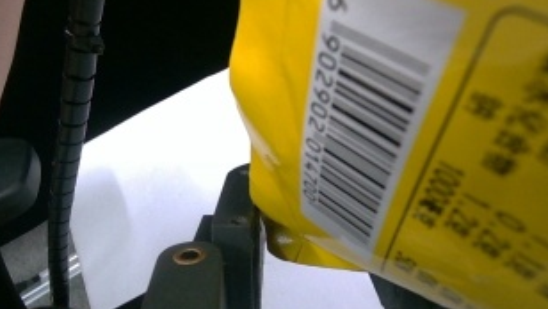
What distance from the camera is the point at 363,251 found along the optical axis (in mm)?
67

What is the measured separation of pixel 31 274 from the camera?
1.180 m

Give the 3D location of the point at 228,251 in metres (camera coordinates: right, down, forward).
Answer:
(-0.010, 0.021, 0.081)

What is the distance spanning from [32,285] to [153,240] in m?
1.109

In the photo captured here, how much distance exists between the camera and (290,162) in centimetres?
6.8

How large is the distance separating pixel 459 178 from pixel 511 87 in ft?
0.041

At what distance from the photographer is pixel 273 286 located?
0.750ft

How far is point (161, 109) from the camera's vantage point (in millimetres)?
401

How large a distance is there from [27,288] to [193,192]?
43.98 inches

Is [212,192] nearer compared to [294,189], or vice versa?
[294,189]

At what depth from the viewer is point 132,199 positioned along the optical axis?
12.52 inches

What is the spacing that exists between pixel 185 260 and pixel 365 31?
2.06 inches

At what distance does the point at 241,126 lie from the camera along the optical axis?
350 mm

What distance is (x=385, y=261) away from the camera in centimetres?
6.4

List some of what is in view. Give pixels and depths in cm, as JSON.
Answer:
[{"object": "yellow bag", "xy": [474, 130], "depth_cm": 4.4}]

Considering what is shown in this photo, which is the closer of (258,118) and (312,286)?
(258,118)

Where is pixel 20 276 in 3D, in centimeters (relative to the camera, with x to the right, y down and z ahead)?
(-76.8, 37.0, 115.7)
